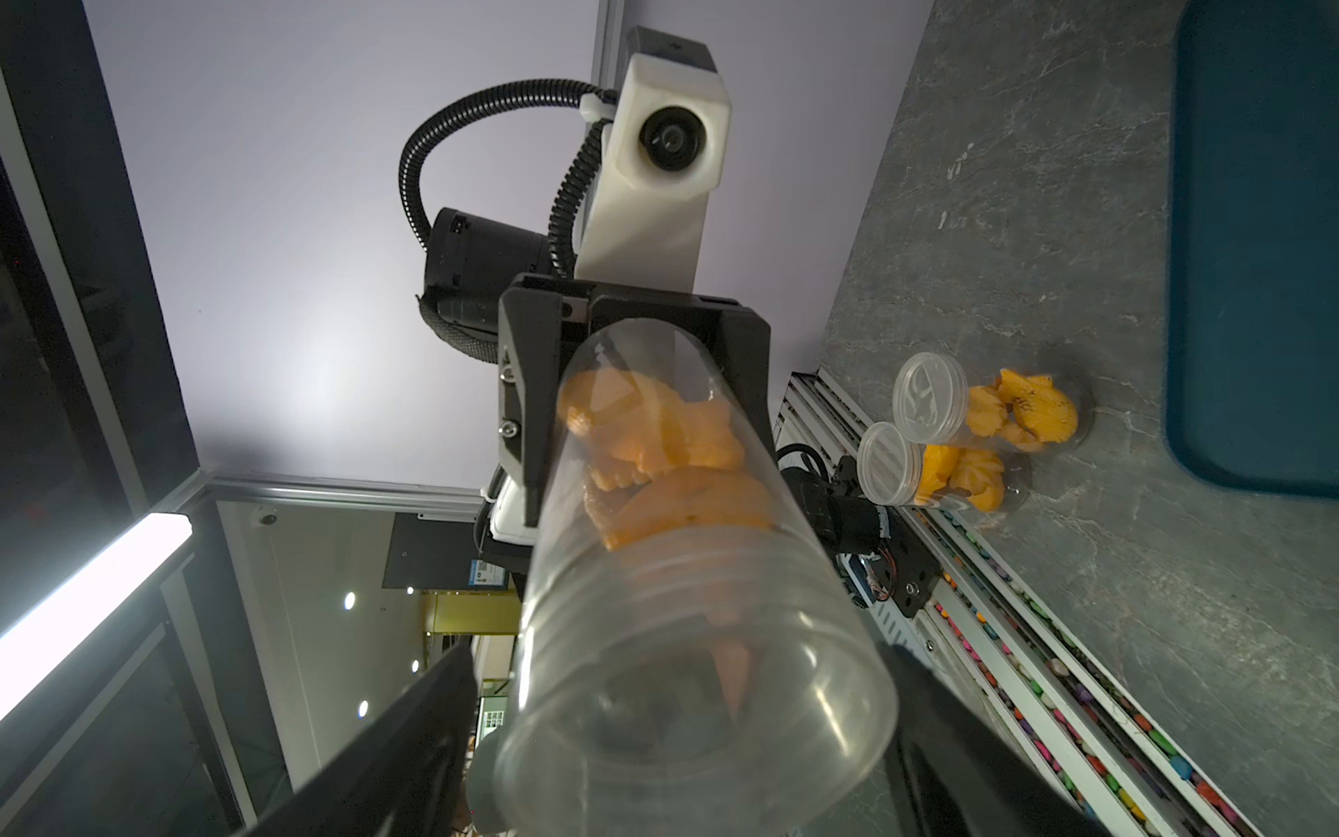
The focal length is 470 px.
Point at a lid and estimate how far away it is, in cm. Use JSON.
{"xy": [932, 379], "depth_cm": 34.4}
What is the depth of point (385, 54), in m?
0.542
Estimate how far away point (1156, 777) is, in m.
0.304
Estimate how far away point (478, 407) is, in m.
0.727
